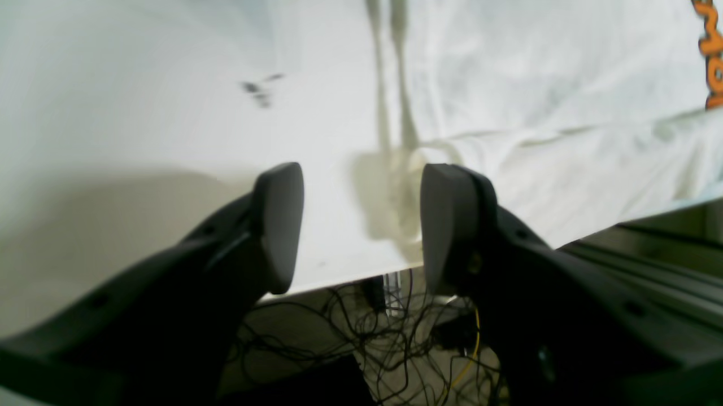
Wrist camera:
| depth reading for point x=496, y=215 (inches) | 3.3 |
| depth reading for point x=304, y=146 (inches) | 5.8 |
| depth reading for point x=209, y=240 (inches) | 2.9 |
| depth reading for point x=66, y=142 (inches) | 4.8 |
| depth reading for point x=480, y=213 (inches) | 3.3 |
